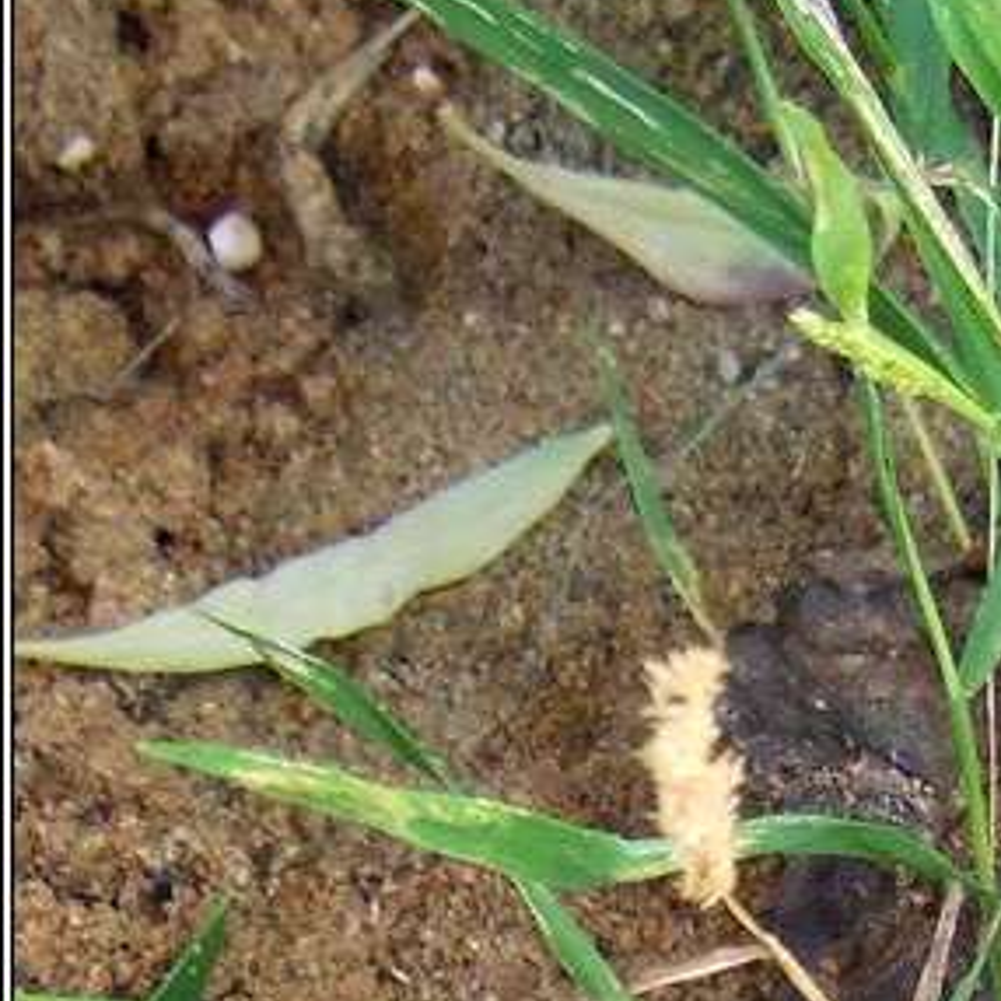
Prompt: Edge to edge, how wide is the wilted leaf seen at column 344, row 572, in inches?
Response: About 0.3 inches.

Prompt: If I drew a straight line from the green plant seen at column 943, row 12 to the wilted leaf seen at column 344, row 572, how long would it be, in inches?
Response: About 3.6 inches.

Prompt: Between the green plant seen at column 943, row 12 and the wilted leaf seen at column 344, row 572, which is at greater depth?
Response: The wilted leaf.

